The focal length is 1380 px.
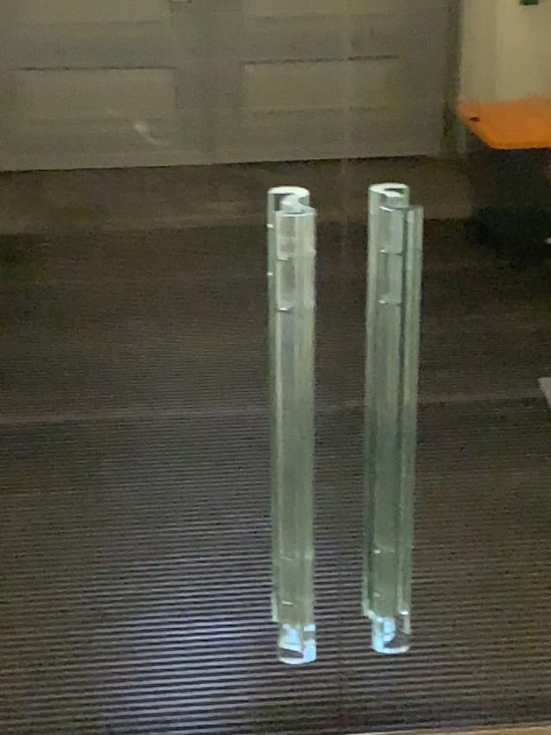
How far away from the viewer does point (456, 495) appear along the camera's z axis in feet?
16.0

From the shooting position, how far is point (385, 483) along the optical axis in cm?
493

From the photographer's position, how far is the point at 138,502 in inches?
192

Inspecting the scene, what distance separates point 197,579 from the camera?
14.5 ft

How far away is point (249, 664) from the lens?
13.2 feet

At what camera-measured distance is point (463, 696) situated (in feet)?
12.7
